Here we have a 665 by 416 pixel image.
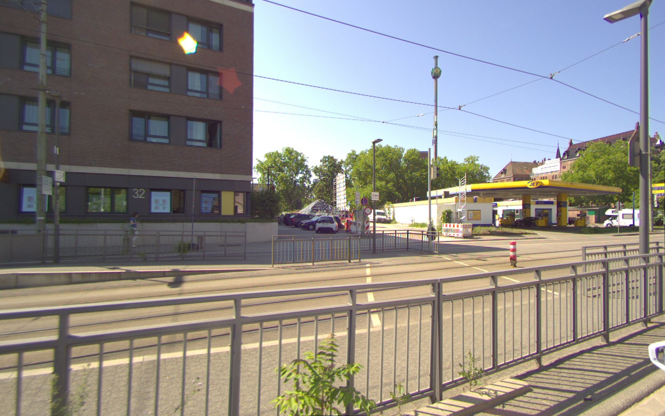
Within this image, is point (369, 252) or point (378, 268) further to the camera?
point (369, 252)

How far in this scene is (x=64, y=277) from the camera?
8166 millimetres

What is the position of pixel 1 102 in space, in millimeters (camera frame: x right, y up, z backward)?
(-16125, 5010, -16510)

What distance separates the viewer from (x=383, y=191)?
68794mm

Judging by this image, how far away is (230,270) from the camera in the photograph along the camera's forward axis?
9.67 meters

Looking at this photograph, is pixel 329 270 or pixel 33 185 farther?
pixel 33 185

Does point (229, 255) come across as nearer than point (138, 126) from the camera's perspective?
Yes

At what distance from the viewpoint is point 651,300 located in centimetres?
500

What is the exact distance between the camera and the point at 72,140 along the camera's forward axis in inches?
696

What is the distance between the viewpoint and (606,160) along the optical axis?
75.1m

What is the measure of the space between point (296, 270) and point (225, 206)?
42.4ft

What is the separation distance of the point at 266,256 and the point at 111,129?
12.6m

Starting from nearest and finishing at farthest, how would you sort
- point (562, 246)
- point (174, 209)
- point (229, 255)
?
point (229, 255), point (562, 246), point (174, 209)

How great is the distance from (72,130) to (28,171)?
109 inches

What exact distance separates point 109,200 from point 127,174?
1.68 metres

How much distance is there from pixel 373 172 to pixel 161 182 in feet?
209

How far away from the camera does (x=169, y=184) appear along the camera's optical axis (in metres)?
19.9

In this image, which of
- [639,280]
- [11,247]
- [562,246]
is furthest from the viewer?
[562,246]

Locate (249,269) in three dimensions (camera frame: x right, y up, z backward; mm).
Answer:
(-2485, -1641, -9923)

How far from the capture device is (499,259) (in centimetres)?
1218

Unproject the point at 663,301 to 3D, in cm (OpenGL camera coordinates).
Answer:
(501, -133, -521)

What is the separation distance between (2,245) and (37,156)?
23.3 feet

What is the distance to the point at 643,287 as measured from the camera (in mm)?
4845
